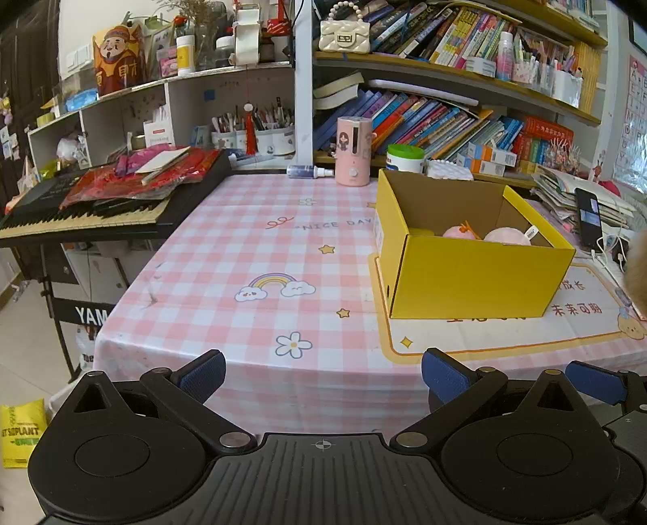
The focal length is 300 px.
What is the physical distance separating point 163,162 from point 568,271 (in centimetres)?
95.8

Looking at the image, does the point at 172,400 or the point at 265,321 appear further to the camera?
the point at 265,321

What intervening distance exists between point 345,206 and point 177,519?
0.614 meters

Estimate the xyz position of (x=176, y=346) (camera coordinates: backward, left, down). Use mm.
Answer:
(-319, 173, 79)

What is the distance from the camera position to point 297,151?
73.9 centimetres

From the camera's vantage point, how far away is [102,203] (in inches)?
21.48

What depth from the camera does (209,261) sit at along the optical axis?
45.1 cm

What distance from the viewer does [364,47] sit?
0.565 metres

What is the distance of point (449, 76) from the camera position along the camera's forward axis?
2.141 ft

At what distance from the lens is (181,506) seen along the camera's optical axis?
3.7 centimetres

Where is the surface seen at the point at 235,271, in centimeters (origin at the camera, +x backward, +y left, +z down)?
(-43.2, 13.1, -1.0)

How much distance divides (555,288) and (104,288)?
5.178ft

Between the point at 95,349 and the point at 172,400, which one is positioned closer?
the point at 172,400

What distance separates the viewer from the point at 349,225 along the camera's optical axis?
0.546 m

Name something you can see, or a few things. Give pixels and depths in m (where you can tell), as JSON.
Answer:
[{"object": "pink checked table", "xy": [259, 258], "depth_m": 0.461}, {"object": "green-lidded jar", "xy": [404, 158], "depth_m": 0.646}, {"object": "pink dispenser", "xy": [354, 151], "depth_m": 0.651}, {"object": "spray bottle", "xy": [309, 172], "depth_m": 0.731}, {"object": "phone", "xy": [588, 218]}, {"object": "yellow cardboard box", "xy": [477, 278], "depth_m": 0.318}]

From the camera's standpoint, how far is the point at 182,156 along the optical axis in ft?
2.270

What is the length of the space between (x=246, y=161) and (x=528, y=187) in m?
0.878

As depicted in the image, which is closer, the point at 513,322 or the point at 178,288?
the point at 513,322
